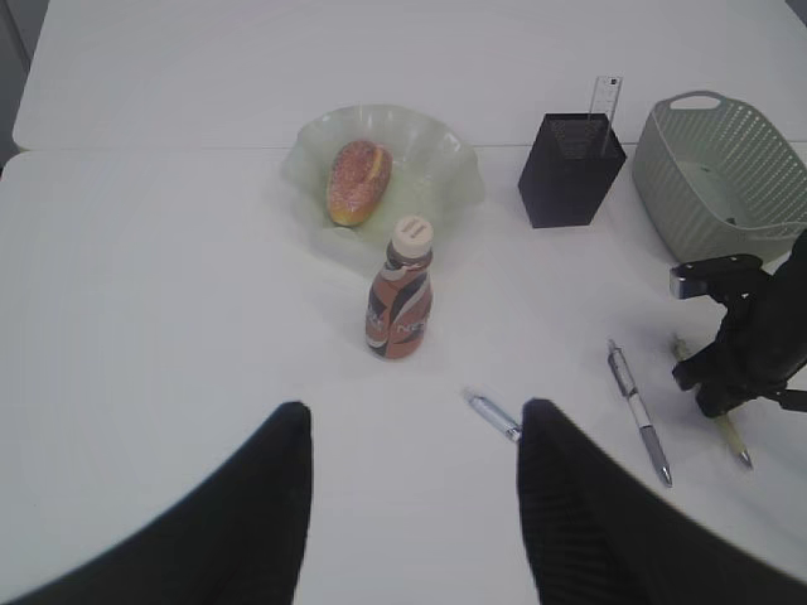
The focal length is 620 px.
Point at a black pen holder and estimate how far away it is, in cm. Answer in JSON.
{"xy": [575, 160], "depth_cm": 63.1}
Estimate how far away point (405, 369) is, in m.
0.594
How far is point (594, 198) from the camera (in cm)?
68.9
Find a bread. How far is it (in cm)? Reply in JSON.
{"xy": [362, 164], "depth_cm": 66.1}
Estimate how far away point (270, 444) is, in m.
0.098
